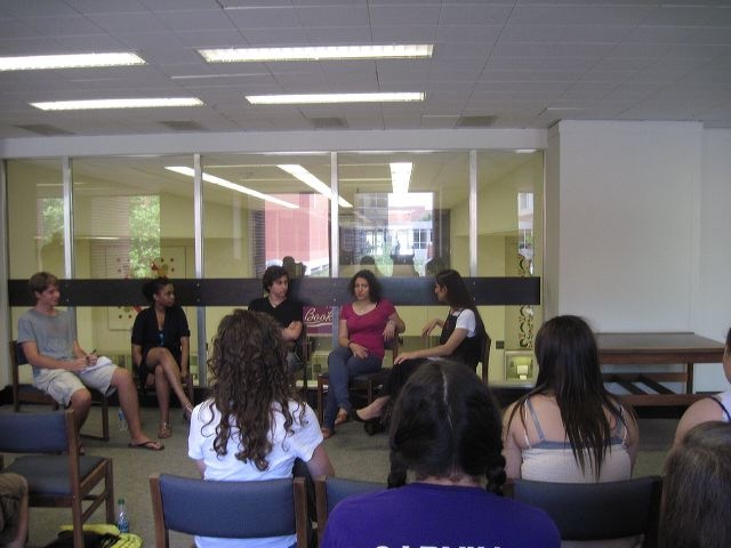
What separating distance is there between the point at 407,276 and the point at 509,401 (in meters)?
1.61

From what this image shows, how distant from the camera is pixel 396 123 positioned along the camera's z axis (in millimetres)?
5289

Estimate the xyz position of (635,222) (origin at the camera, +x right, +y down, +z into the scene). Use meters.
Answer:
(2.48, -0.48, 5.19)

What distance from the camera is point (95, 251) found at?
5973 mm

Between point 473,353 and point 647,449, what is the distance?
4.93 ft

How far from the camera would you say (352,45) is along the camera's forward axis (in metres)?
3.37

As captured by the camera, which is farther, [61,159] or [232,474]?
[61,159]

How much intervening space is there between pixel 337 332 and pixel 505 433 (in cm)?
391

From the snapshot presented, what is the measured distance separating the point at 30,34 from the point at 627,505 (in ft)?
12.0

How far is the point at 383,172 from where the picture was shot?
18.9ft

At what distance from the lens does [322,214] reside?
5766 mm

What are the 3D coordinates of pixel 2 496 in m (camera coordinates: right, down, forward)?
(-1.22, 0.75, 1.90)

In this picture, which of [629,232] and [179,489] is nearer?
[179,489]

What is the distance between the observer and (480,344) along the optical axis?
443 centimetres

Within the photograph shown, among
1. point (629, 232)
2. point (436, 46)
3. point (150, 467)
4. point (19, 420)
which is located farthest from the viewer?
point (629, 232)

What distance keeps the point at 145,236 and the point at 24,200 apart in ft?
4.39

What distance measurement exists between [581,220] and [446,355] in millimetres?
1974

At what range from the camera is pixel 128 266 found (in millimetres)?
5961

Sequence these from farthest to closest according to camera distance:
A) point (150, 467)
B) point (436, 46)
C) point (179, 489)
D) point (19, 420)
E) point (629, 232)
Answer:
point (629, 232) > point (150, 467) > point (436, 46) > point (19, 420) > point (179, 489)

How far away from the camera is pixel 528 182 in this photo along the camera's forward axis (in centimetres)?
574

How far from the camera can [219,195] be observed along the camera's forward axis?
588 cm

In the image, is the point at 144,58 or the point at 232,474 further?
the point at 144,58

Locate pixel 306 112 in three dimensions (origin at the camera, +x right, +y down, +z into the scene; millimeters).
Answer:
(-505, -1388, 4855)
